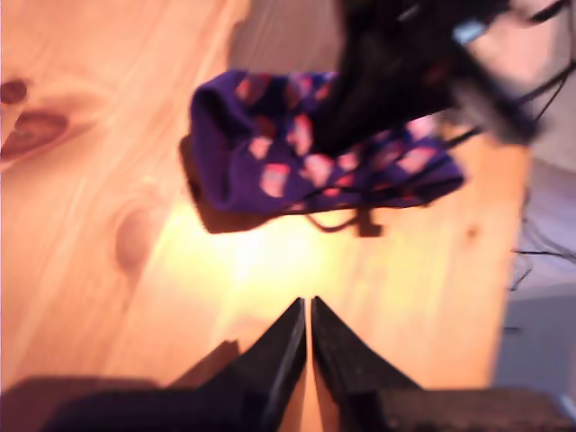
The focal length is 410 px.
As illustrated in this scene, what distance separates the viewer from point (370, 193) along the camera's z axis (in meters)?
0.26

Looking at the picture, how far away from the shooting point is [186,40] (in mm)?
256

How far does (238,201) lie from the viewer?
20.9cm

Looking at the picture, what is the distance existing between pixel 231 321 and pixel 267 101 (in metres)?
0.13

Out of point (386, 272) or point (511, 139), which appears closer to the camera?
point (511, 139)

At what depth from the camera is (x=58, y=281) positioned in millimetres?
216

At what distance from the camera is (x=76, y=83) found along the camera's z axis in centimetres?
23.5

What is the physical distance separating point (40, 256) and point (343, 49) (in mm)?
197

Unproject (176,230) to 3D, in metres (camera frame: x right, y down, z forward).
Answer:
(-0.070, 0.004, 0.235)

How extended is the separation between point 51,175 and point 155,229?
0.06 metres

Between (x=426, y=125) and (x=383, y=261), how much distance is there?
0.304 ft

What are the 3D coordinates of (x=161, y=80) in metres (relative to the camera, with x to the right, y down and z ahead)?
(-0.083, -0.087, 0.248)

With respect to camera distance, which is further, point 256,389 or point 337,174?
point 337,174

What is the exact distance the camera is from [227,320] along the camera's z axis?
234 mm

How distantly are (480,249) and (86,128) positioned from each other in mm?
262

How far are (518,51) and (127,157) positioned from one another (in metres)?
0.30

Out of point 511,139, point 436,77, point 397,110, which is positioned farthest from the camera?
point 397,110

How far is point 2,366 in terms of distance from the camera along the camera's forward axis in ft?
0.67

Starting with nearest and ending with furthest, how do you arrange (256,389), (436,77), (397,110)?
1. (256,389)
2. (436,77)
3. (397,110)

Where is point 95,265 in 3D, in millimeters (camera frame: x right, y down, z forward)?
(-109, 23, 221)

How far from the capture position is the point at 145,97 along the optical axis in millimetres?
243

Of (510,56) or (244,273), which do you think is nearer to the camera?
(244,273)

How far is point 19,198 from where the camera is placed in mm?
217
